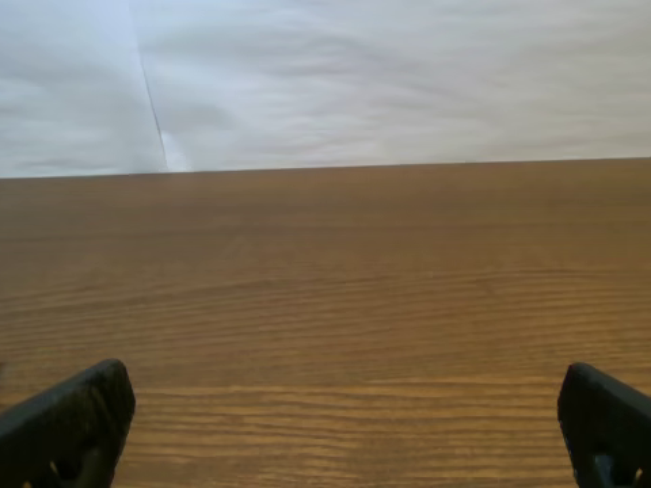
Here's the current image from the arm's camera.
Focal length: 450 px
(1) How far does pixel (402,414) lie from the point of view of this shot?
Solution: I'd estimate 0.289m.
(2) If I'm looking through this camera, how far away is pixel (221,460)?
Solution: It's 0.270m away.
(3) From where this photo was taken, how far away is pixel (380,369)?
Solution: 0.322m.
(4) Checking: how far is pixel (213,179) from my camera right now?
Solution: Pixel (213,179) sits about 0.633m away.
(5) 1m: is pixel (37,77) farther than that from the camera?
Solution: no
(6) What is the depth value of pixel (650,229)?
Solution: Estimated at 0.465m.
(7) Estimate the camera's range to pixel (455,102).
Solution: It's roughly 0.598m from the lens.
